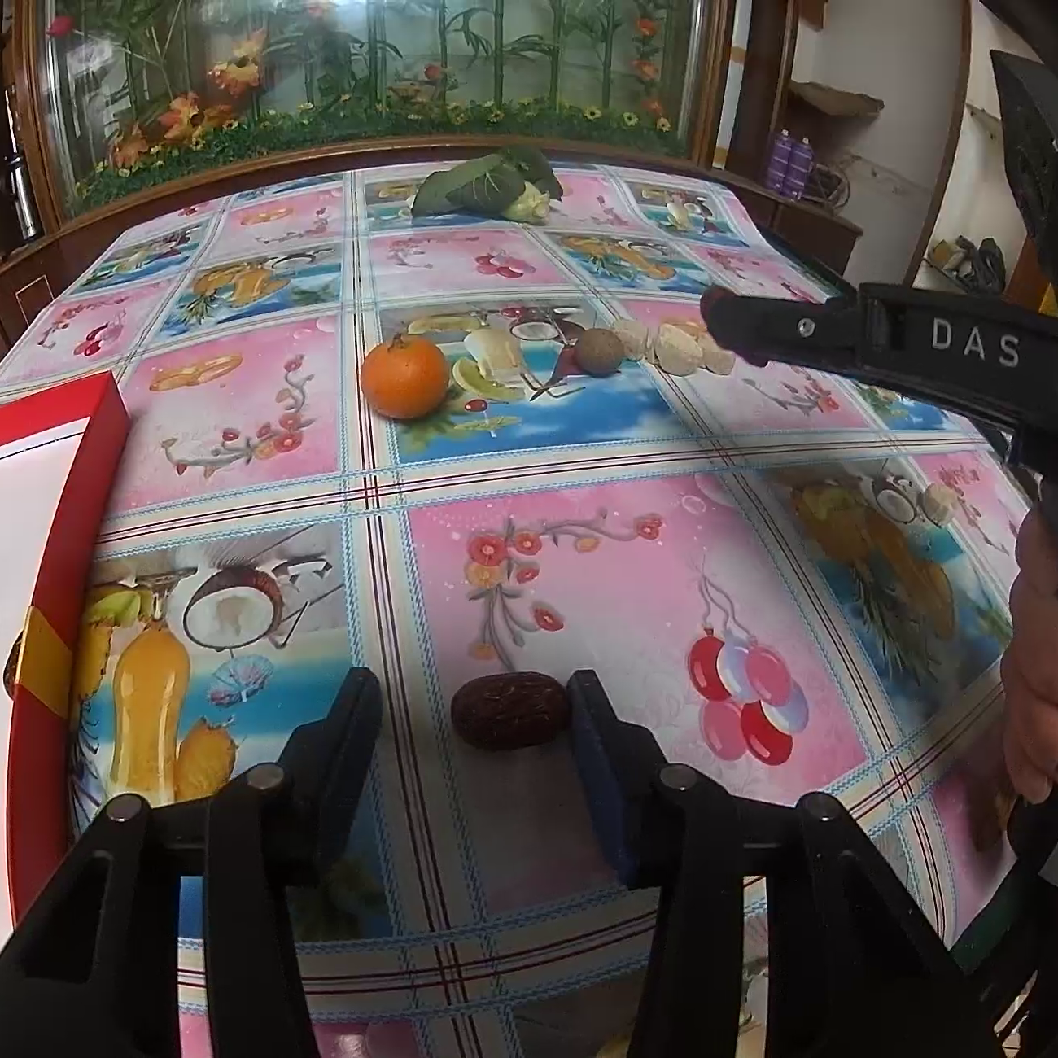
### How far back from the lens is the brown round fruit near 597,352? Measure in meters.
~0.211m

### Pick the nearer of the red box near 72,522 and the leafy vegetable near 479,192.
the red box

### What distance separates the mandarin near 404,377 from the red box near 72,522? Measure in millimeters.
~134mm

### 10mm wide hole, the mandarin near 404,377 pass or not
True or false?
false

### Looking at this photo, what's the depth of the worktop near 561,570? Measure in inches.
~6.1in

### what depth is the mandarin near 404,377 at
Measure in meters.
~0.179m

